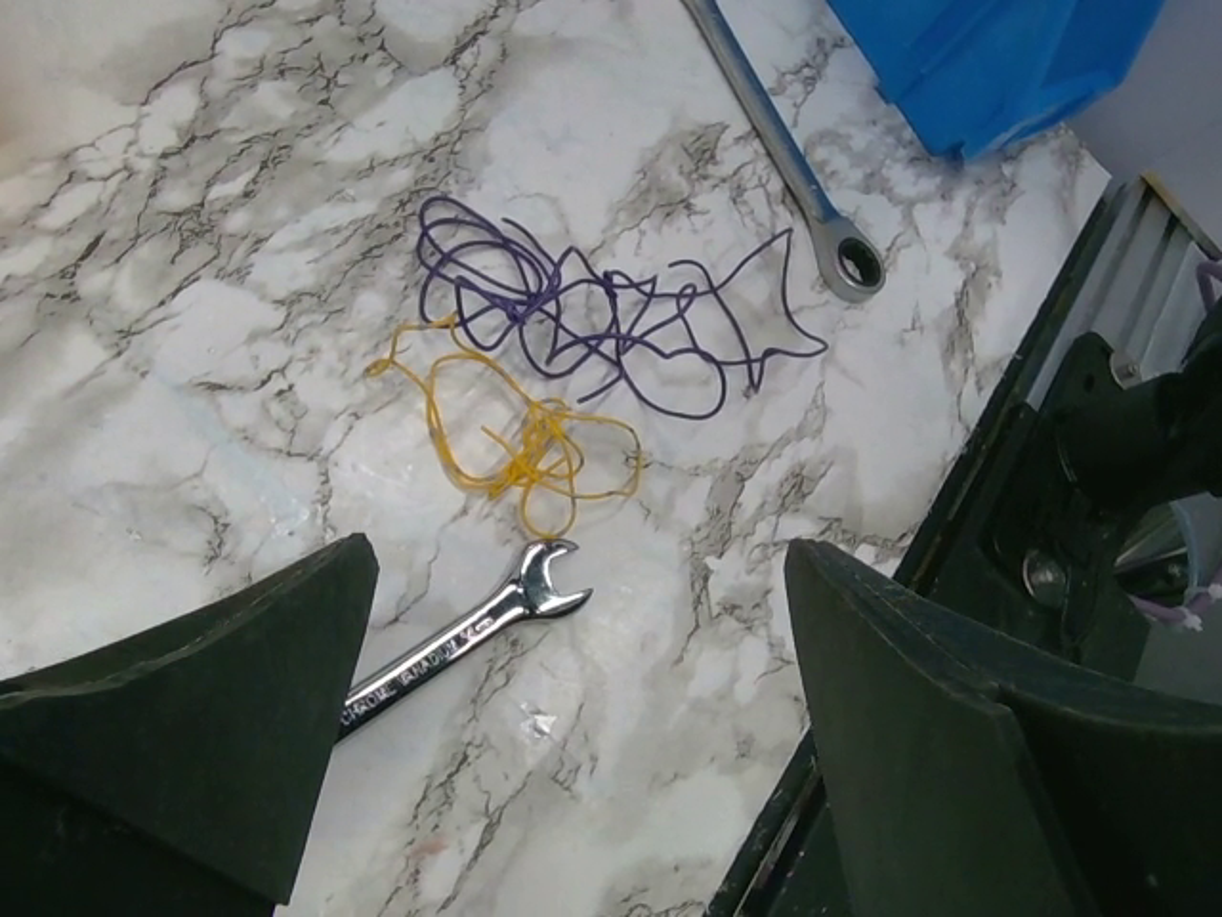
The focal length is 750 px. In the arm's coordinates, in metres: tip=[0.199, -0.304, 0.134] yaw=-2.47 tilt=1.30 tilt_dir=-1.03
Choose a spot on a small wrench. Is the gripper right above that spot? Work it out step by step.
Small wrench: at (527, 597)
Going straight down, the gripper lands at: (453, 647)
Error right in the image ≈ 0.024 m
Error up in the image ≈ 0.018 m
Image right, in the arm's axes = (cos(yaw), sin(yaw)) = (cos(-2.47), sin(-2.47)) = (-0.783, -0.622)
Image up, in the arm's axes = (-sin(yaw), cos(yaw)) = (0.622, -0.783)
Move = error right × image right + error up × image up = 0.024 × (-0.783, -0.622) + 0.018 × (0.622, -0.783) = (-0.008, -0.029) m
Goal = tip + move = (0.199, -0.304) + (-0.008, -0.029) = (0.191, -0.333) m
Length of the move = √((-0.008)² + (-0.029)²) = 0.030 m
Lined up (within 0.02 m)? 0.030 ≥ 0.02, so no
